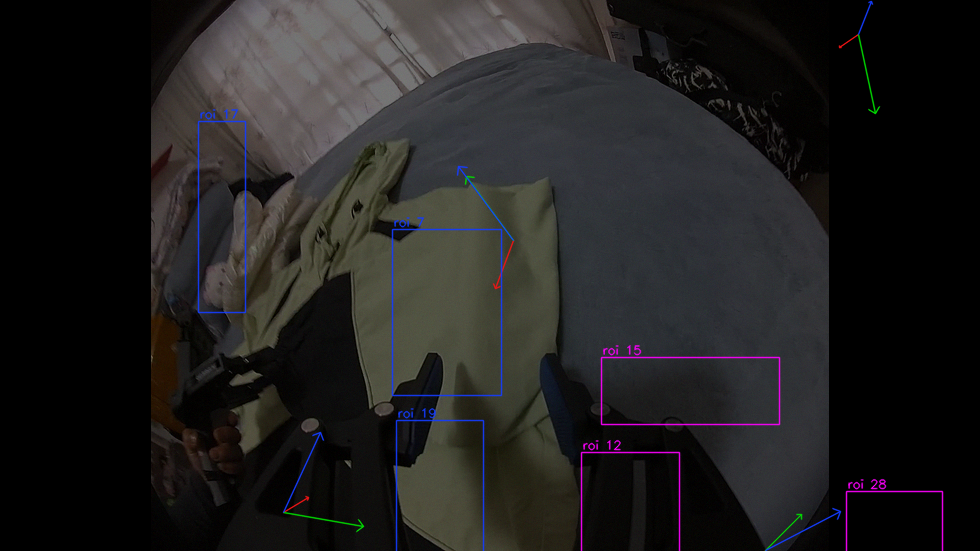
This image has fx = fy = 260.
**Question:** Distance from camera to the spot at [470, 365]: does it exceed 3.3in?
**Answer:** Yes

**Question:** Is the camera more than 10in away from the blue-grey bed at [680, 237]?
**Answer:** No

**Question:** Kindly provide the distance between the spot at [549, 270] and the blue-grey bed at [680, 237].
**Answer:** 4.1in

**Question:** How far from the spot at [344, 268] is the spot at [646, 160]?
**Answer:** 14.8in

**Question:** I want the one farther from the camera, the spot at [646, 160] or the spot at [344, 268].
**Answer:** The spot at [344, 268]

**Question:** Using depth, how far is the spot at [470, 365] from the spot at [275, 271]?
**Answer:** 19.1in

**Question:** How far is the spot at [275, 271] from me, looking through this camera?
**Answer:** 15.0in

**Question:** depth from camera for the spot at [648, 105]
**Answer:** 9.2in

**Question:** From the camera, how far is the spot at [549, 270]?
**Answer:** 6.8in

